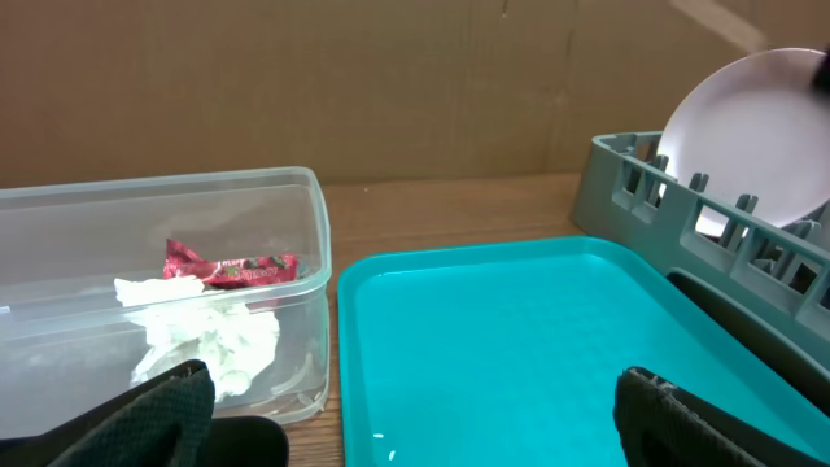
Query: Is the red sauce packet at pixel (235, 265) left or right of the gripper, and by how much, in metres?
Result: left by 0.150
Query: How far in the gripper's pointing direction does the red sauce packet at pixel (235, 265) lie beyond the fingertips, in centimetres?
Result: 23.1
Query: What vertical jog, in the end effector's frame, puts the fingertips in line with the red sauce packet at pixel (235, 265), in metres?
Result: down by 0.104
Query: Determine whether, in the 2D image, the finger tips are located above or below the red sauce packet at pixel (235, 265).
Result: below
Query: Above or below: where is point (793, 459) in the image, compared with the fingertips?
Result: below
